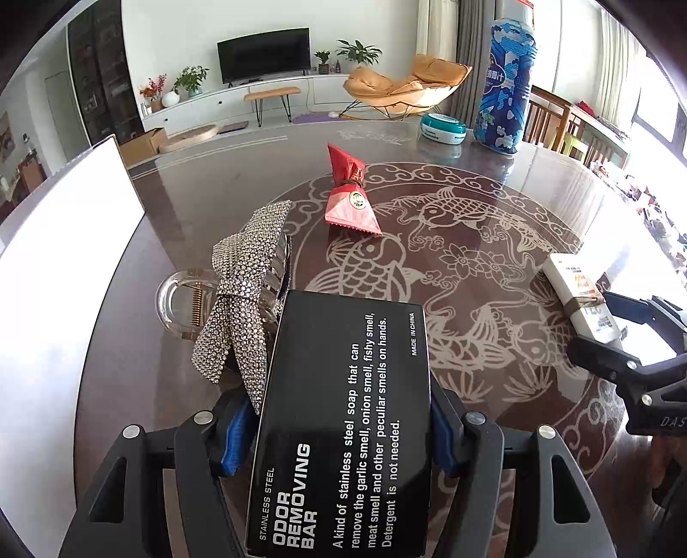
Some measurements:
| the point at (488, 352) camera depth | 13.1cm |
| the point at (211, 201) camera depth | 22.8cm |
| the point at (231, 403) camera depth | 8.3cm |
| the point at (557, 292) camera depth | 14.9cm |
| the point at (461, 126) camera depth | 30.7cm |
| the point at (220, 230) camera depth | 19.8cm |
